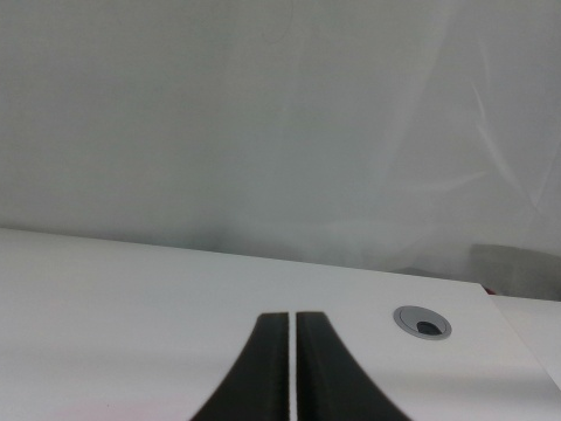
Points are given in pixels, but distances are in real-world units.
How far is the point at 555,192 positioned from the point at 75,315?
0.583 meters

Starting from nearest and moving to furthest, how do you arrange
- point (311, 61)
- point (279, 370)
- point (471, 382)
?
point (279, 370)
point (471, 382)
point (311, 61)

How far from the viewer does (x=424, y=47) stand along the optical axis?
57.8cm

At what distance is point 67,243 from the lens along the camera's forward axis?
55.6cm

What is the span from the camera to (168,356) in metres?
0.418

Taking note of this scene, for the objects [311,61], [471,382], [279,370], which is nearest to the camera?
[279,370]

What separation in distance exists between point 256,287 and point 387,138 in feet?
0.751

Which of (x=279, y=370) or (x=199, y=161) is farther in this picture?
(x=199, y=161)

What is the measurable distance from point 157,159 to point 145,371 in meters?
0.251

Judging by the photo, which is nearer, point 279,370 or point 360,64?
point 279,370

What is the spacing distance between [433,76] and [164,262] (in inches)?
14.09

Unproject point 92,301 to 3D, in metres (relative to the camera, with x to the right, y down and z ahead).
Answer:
(-0.168, 0.081, 0.468)

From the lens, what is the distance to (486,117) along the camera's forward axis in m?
0.624

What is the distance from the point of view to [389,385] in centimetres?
43.3

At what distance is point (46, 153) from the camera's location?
0.548 metres

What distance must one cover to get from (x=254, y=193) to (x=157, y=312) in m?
0.195

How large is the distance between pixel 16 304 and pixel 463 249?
522mm

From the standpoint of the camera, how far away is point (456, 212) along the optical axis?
668 mm

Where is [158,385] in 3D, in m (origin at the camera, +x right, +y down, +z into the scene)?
(-0.089, 0.128, 0.384)

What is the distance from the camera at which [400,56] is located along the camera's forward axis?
577 millimetres

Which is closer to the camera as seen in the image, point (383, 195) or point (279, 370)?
point (279, 370)

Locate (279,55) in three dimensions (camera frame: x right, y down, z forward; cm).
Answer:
(-0.1, -16.1, 55.2)

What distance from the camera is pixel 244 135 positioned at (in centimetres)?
57.9
